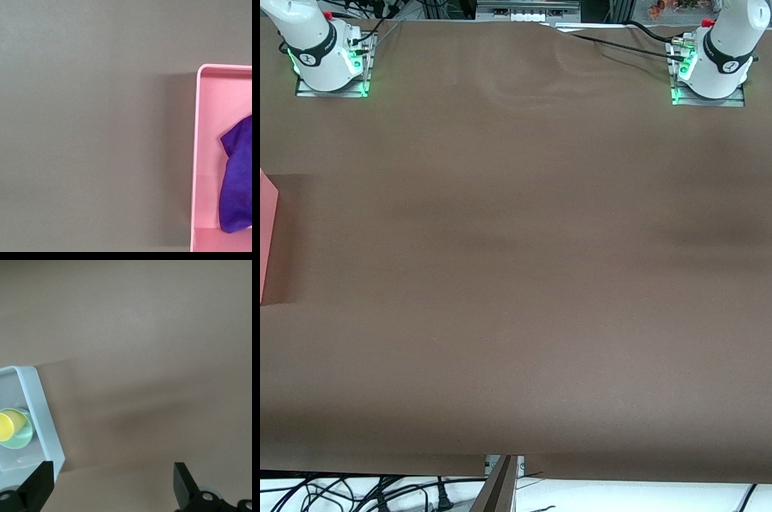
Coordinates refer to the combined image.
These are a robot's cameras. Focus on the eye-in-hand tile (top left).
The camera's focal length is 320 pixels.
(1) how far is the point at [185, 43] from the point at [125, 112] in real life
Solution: Approximately 6.3 inches.
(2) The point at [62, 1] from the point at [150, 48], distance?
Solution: It's about 6.4 inches.
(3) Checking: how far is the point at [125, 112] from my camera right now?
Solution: Somewhere near 22.9 inches.
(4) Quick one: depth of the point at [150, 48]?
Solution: Depth: 22.0 inches.
